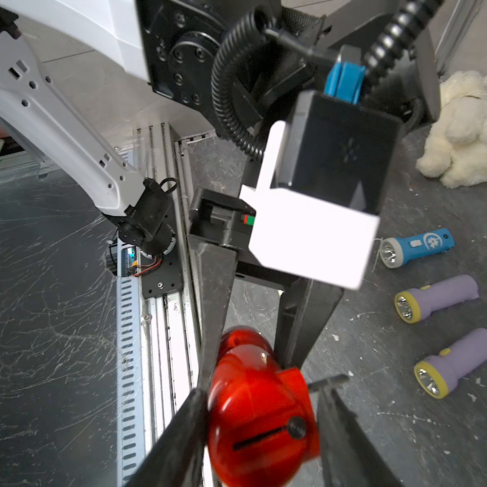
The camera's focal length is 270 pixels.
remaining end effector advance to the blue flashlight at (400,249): 33.1cm
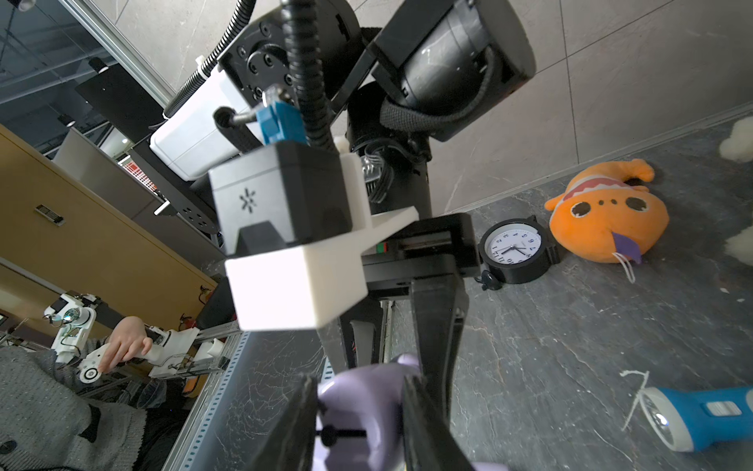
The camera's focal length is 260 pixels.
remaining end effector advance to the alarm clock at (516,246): 33.0cm
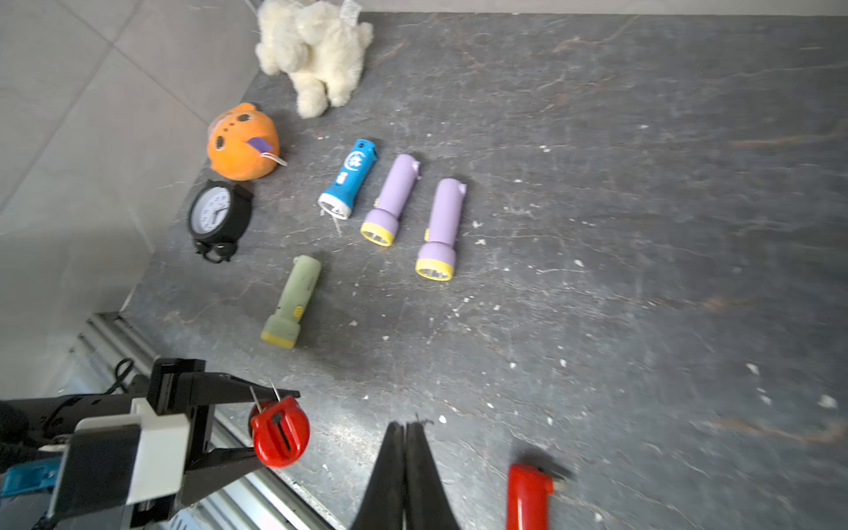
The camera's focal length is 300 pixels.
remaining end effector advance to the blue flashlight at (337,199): 35.4cm
